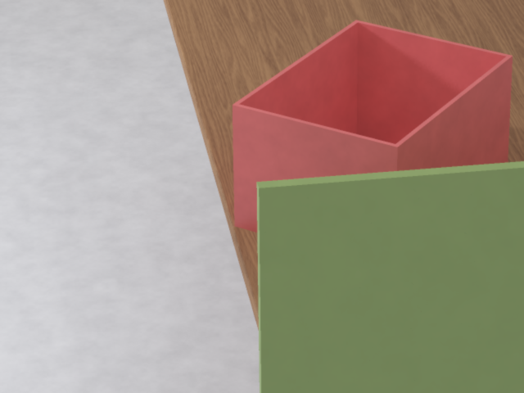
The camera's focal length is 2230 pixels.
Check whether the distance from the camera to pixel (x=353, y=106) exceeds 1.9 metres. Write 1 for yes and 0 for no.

1

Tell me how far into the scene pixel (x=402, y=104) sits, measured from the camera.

Roughly 3.88 metres.

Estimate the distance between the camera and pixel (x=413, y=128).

Roughly 3.89 metres.

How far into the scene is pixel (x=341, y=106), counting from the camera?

Roughly 3.88 metres.

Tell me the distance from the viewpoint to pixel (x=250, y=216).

Roughly 3.64 metres.

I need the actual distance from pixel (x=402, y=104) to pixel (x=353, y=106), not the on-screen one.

Roughly 0.09 metres.

